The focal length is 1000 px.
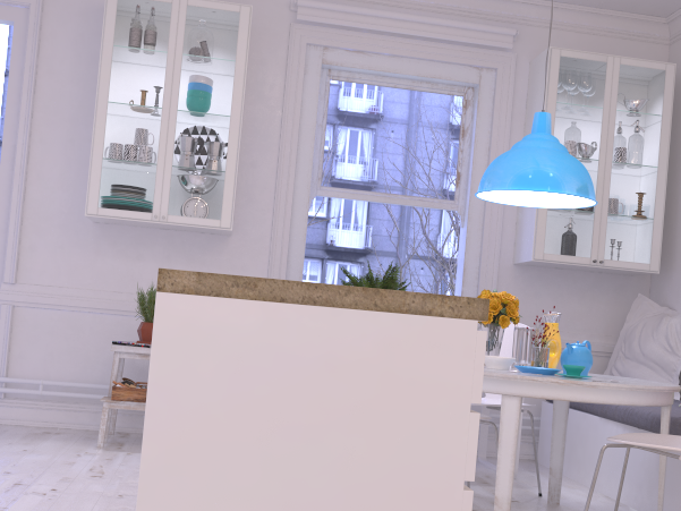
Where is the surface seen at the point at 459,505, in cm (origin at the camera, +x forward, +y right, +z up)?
(198, 24, -50)

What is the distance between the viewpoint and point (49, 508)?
368 cm

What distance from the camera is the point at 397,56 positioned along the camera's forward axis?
643 cm

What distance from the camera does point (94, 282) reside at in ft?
20.0

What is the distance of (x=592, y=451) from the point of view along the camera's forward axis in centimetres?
529

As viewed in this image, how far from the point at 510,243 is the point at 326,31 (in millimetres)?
1765

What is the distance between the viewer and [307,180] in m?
6.32

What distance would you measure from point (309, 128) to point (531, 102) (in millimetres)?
1414

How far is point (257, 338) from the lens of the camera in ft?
6.38

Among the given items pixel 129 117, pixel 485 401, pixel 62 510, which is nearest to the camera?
pixel 62 510

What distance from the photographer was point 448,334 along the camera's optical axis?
1992mm

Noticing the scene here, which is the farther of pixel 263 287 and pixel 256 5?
pixel 256 5

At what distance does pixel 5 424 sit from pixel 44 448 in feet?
2.97

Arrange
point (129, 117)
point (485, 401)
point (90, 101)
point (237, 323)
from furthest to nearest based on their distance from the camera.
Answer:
point (90, 101), point (129, 117), point (485, 401), point (237, 323)

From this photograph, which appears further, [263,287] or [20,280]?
[20,280]

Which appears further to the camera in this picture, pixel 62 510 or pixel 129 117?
pixel 129 117

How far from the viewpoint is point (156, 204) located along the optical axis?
5.77 m

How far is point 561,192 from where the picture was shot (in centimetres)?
438

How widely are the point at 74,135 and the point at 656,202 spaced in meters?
3.56

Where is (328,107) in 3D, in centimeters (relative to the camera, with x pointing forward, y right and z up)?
(647, -8, 94)

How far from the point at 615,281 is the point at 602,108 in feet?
3.76

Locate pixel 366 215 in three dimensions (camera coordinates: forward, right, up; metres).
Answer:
(9.71, 0.25, 0.38)

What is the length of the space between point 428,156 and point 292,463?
476 centimetres
